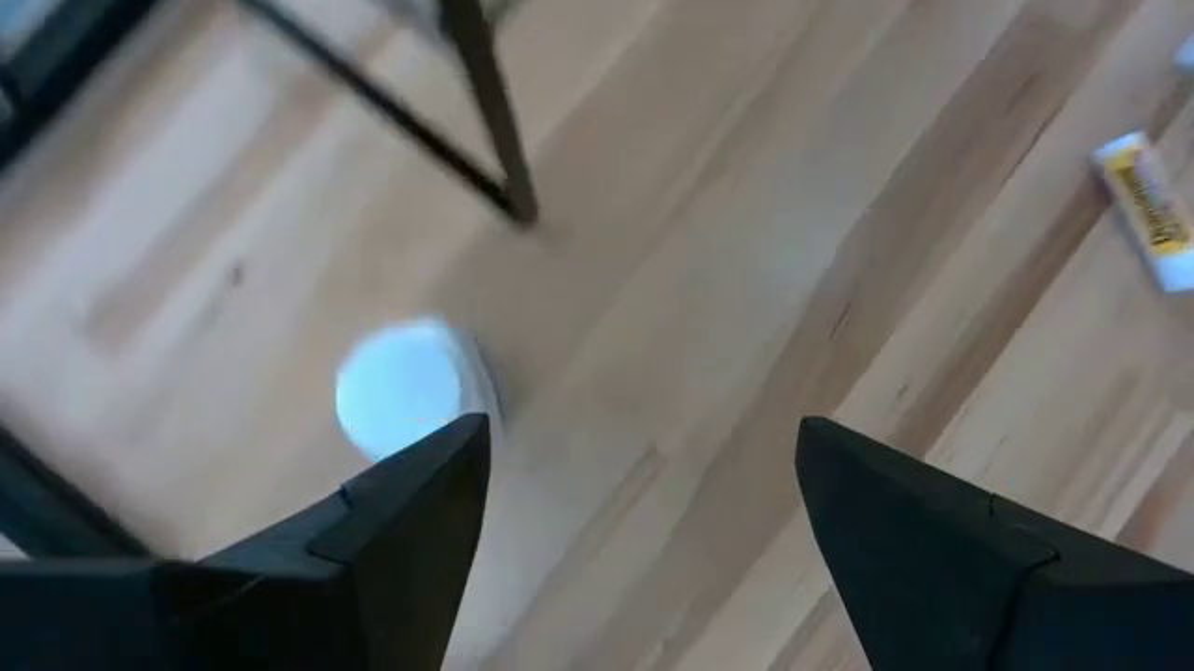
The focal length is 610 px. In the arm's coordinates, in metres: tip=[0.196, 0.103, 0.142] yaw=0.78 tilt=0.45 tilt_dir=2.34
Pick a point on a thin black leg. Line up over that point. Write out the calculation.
Thin black leg: at (489, 109)
Going straight down, the gripper lands at: (622, 419)
Gap right in the picture ≈ -0.044 m
Gap up in the picture ≈ 0.097 m
Picture right, in the arm's axes = (cos(yaw), sin(yaw)) = (cos(0.78), sin(0.78)) = (0.711, 0.703)
Picture up, in the arm's axes = (-sin(yaw), cos(yaw)) = (-0.703, 0.711)
Move = gap right × picture right + gap up × picture up = -0.044 × (0.711, 0.703) + 0.097 × (-0.703, 0.711) = (-0.099, 0.038) m
New position = tip + move = (0.196, 0.103) + (-0.099, 0.038) = (0.097, 0.141) m
Length of the move = √((-0.099)² + 0.038²) = 0.106 m
Lined up to begin with (within 0.02 m)? 0.106 ≥ 0.02, so no
